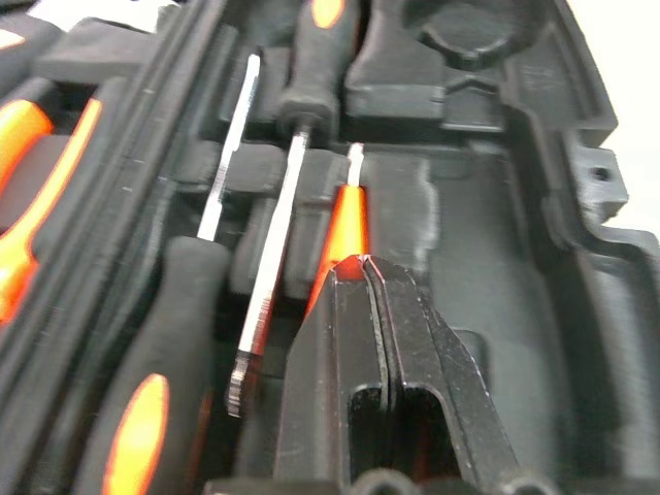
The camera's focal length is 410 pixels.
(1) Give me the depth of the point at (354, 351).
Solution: 0.065 m
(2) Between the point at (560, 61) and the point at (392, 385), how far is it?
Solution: 0.140 m
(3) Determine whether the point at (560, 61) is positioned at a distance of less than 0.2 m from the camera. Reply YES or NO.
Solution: YES
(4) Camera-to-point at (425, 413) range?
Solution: 0.061 m
